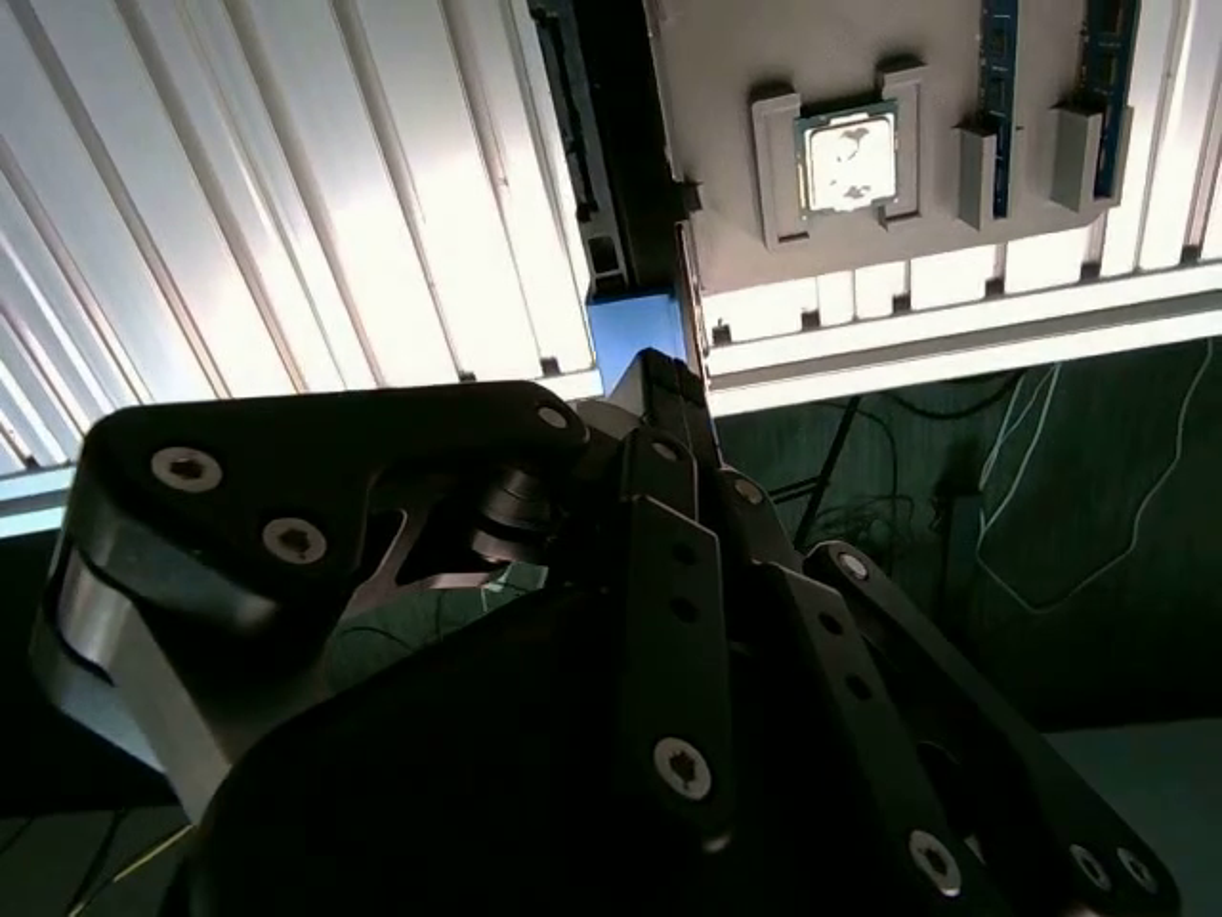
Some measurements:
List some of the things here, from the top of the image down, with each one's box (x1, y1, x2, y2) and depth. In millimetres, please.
blue RAM module: [980, 0, 1018, 218], 275 mm
blue RAM module: [1079, 0, 1140, 199], 255 mm
silver CPU chip: [802, 113, 897, 212], 282 mm

